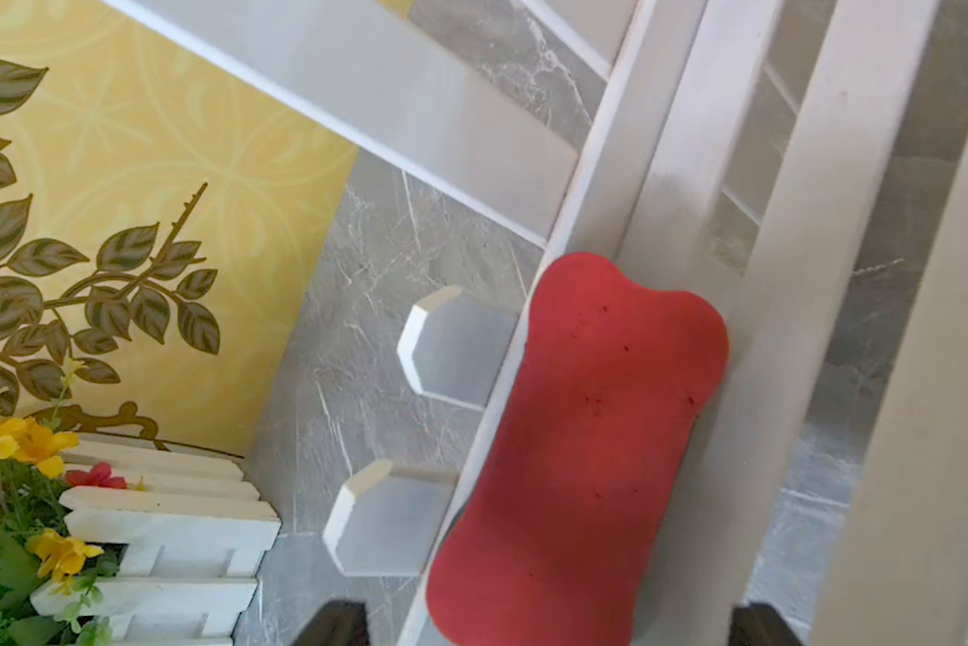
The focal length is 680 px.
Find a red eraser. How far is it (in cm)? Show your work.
Position in the image: (543, 556)
Endpoints: (493, 443), (664, 507)
Span in the image = sqrt((664 - 493)^2 + (507 - 443)^2) = 183 px
Real span ≈ 3.3 cm
Depth = focal length * real span / span in the image = 680 * 3.3 / 183 = 12.3 cm
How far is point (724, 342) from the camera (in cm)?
13.0
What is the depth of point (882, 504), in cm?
11.2
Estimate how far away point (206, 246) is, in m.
0.505
